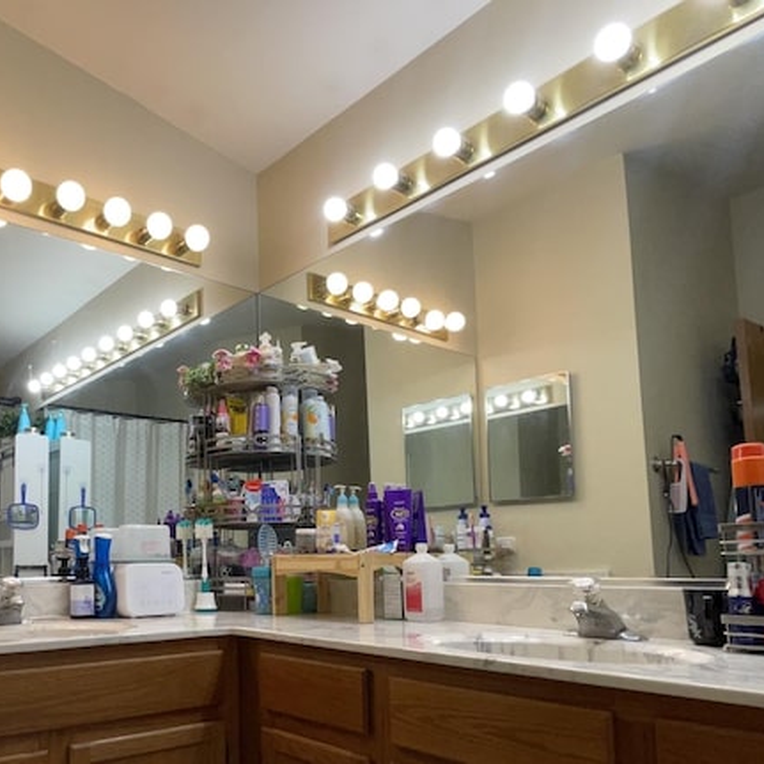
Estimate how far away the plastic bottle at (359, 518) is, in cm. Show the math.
Opposite edges: (354, 486), (361, 549)
True span ≈ 18.2 cm
Span in pixels = √((361 − 354)² + (549 − 486)²) = 63 px
Focal length ≈ 880 px
Depth = focal length × true span / span in pixels = 880 × 18.2 / 63 = 254.2 cm
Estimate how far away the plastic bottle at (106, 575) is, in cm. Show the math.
Opposite edges: (99, 532), (107, 618)
True span ≈ 24.1 cm
Span in pixels = √((107 − 99)² + (618 − 532)²) = 86 px
Depth = focal length × true span / span in pixels = 880 × 24.1 / 86 = 246.6 cm
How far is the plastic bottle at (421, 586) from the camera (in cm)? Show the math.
Opposite edges: (422, 543), (424, 620)
True span ≈ 19.0 cm
Span in pixels = √((424 − 422)² + (620 − 543)²) = 77 px
Depth = focal length × true span / span in pixels = 880 × 19.0 / 77 = 217.1 cm
